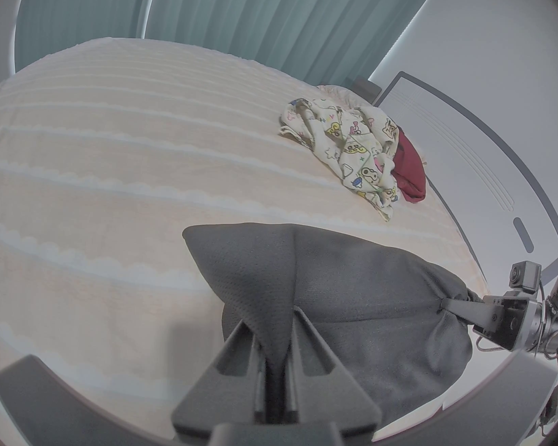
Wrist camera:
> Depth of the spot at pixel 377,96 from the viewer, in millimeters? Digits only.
1058
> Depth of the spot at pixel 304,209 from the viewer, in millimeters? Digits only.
214
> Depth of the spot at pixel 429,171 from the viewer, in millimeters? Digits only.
744
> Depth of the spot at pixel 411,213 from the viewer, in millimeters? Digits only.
393
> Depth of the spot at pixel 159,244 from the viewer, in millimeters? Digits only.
122
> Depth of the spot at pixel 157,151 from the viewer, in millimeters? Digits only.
166
